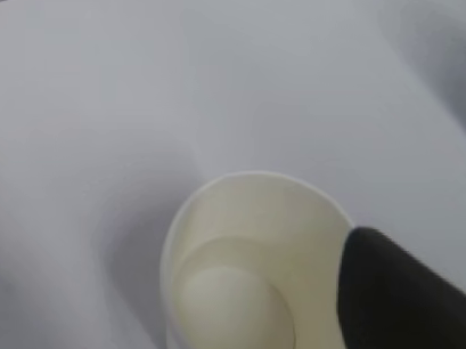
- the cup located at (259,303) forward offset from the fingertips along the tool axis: 11.3 centimetres
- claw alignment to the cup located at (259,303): right 4.7 centimetres and down 11.2 centimetres
